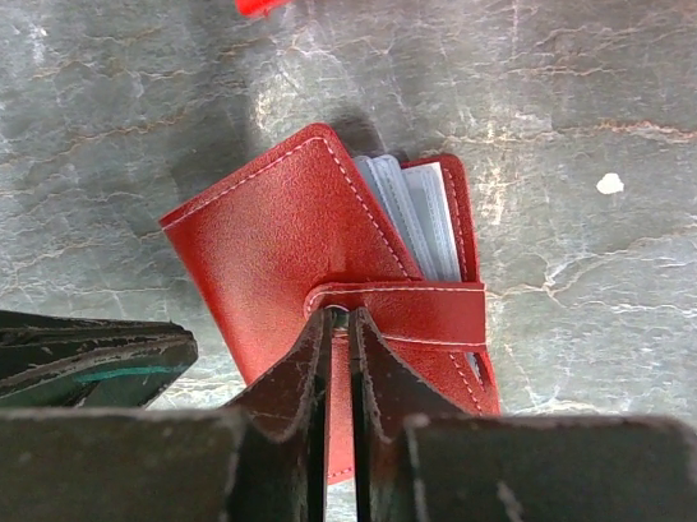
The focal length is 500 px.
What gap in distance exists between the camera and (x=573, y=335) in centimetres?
16.2

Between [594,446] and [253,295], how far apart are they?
0.125 meters

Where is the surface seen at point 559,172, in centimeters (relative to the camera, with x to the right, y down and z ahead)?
(6.1, -2.6, 14.5)

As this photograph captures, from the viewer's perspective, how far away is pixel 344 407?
6.12 inches

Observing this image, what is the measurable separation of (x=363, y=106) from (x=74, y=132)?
90 mm

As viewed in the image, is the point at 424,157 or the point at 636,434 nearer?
the point at 636,434

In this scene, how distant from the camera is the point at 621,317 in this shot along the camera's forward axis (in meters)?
0.159

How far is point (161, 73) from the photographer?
146 mm

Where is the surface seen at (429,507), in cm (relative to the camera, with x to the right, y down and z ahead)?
(0.6, 1.7, 3.4)

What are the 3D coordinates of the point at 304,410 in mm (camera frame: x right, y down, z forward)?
(-7, 23, 78)

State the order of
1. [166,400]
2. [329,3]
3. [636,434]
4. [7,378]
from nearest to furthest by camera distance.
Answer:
[636,434]
[7,378]
[329,3]
[166,400]

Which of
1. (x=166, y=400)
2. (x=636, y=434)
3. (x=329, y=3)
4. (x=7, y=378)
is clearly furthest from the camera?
(x=166, y=400)

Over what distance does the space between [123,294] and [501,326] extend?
129 millimetres

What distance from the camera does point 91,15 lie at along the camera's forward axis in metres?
0.142

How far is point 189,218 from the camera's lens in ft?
0.465

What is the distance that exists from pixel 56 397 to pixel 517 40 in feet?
0.486

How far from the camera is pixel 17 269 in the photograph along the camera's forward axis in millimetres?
173

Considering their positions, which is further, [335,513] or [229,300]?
[335,513]

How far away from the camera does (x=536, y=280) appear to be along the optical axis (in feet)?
0.516

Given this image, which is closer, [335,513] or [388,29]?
[388,29]

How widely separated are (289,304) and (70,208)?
0.266 feet

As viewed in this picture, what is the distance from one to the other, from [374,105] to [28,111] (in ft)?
0.353

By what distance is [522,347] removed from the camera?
6.51 inches
